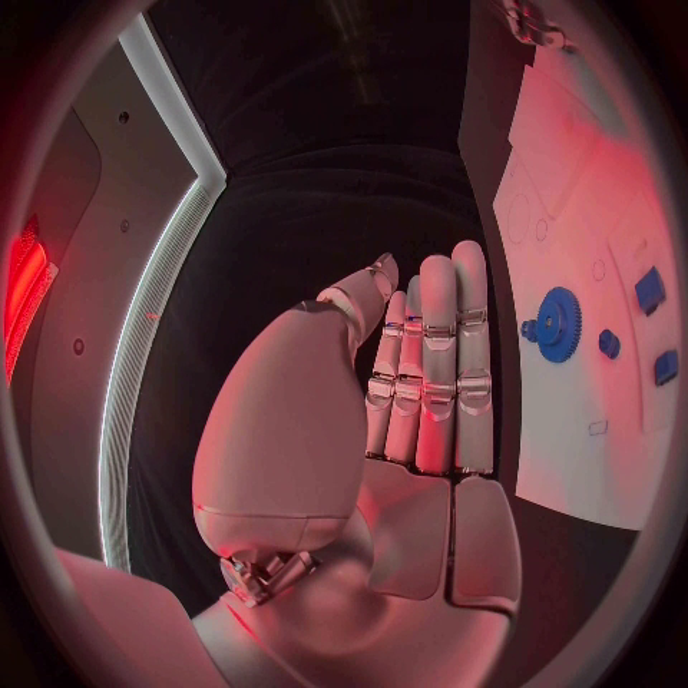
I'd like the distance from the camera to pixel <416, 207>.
~0.697 metres
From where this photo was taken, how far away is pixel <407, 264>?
~0.632 metres
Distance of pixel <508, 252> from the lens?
~0.229 metres
